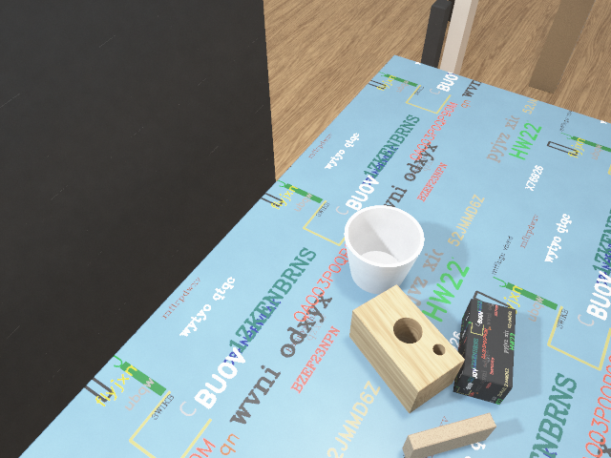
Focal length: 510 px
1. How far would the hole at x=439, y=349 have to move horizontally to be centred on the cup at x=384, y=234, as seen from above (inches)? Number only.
4.9
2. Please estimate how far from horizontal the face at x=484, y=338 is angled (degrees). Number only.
0
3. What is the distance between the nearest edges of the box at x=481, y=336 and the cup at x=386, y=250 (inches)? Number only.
2.5
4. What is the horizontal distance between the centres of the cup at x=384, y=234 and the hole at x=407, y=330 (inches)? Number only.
4.0
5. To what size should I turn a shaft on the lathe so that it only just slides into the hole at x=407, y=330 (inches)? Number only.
1.0
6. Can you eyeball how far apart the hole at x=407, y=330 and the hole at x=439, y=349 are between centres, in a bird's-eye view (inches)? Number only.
1.2
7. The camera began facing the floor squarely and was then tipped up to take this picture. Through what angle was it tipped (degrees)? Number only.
40
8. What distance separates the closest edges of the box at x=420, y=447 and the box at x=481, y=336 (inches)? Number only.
1.0
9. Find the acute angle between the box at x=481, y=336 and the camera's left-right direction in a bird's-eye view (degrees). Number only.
73
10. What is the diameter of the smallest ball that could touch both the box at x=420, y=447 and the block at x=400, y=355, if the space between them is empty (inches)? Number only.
1.0
